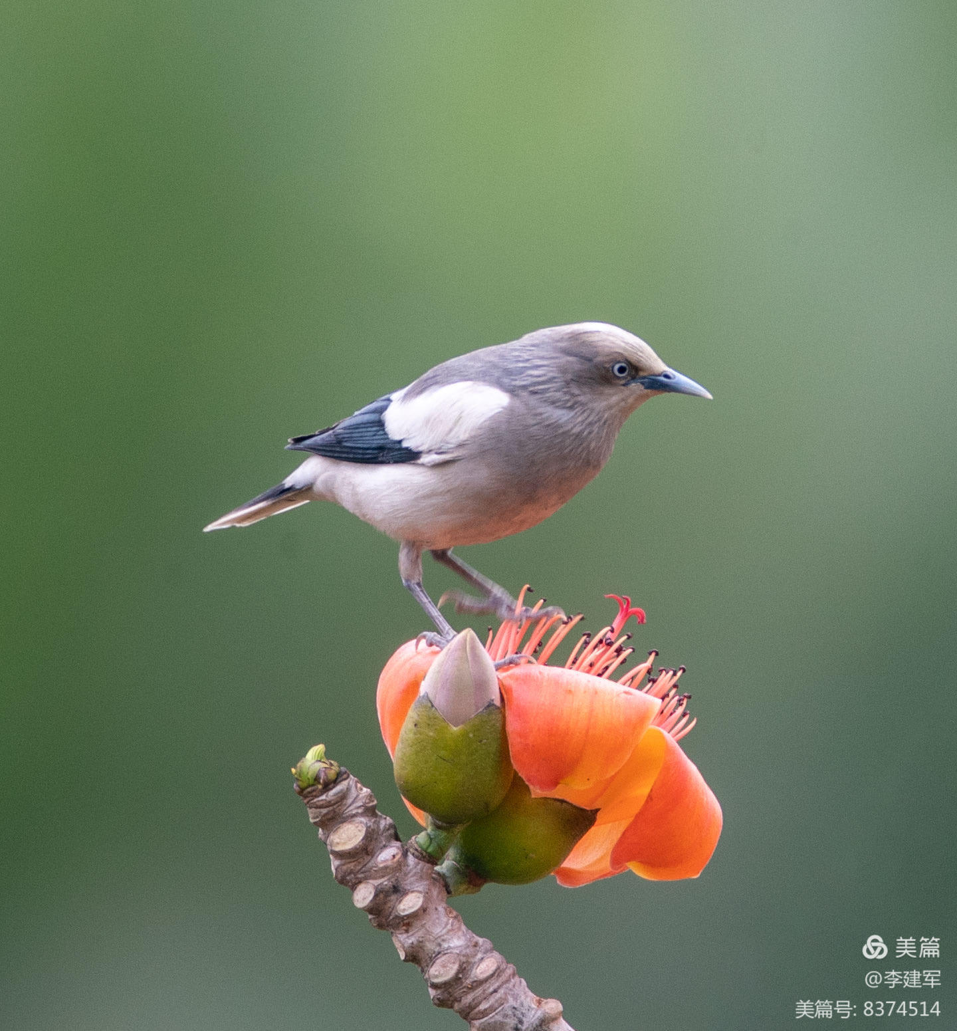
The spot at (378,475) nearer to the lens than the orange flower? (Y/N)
N.
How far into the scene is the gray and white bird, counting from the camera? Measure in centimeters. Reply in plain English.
The gray and white bird sits about 56.4cm away.
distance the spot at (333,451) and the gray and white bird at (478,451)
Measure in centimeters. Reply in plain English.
Close to 7.5cm.
